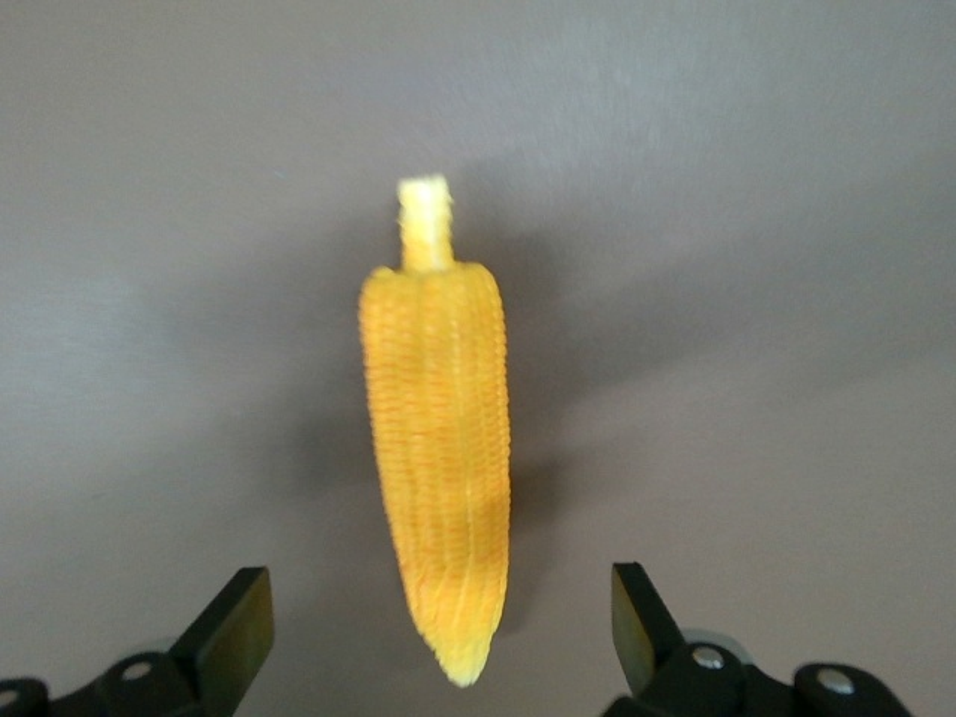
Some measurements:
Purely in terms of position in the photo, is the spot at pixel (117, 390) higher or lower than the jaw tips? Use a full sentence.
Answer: In the photo, the spot at pixel (117, 390) appears higher than the jaw tips.
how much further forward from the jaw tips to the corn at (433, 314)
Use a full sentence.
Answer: To be level with the corn, the gripper must still advance 4.0 centimetres.
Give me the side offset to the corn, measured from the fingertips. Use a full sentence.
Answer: Measured sideways from the fingers, the position of the corn is 0.5 centimetres to the left.
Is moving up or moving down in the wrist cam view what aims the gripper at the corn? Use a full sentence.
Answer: In my own camera frame, to point at the corn I have to go up.
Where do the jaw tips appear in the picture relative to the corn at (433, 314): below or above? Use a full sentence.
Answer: In the picture, the jaw tips are below the corn at (433, 314).
